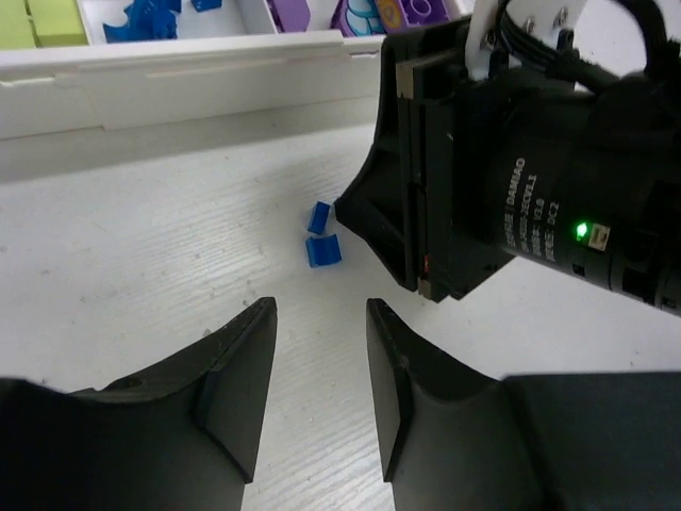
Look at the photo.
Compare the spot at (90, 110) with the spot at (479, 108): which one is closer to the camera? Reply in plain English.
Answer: The spot at (479, 108) sits closer.
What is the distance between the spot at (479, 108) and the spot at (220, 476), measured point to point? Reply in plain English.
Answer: I get 11.7 cm.
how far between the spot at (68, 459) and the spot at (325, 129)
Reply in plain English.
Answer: About 24.0 cm.
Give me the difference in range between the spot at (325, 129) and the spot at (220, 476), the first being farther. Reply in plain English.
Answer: It's 17.7 cm farther away.
